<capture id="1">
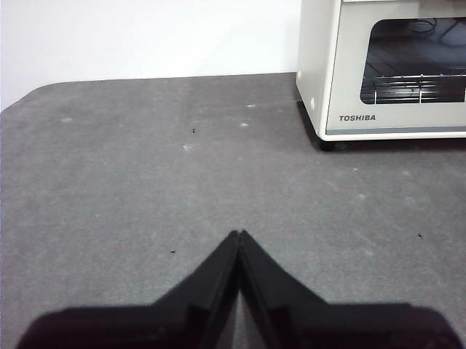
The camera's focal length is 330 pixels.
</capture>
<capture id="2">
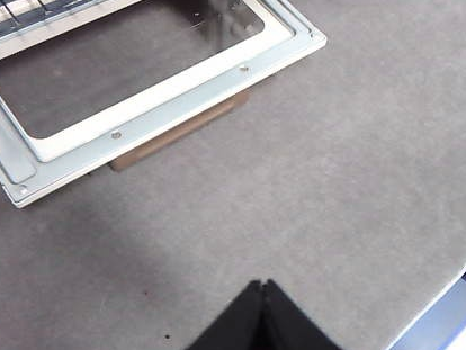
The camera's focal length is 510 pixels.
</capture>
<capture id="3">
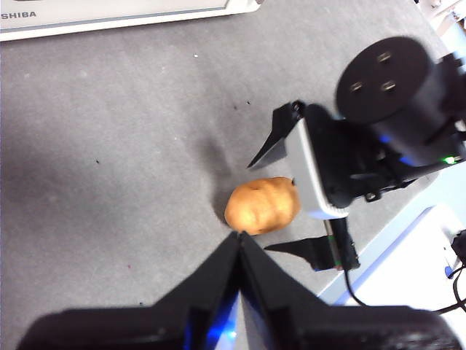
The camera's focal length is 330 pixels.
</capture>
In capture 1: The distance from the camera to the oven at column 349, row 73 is 352 mm.
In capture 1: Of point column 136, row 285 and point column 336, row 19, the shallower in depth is point column 136, row 285.
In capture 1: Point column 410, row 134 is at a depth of 390 mm.
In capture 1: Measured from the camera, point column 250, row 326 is 107 mm away.
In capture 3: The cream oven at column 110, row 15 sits 361 mm from the camera.
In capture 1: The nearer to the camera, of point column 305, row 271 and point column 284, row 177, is point column 305, row 271.
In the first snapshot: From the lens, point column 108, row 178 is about 388 mm away.
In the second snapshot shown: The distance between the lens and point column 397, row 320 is 382 mm.
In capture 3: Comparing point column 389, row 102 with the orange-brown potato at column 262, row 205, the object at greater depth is the orange-brown potato at column 262, row 205.
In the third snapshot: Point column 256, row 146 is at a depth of 438 mm.
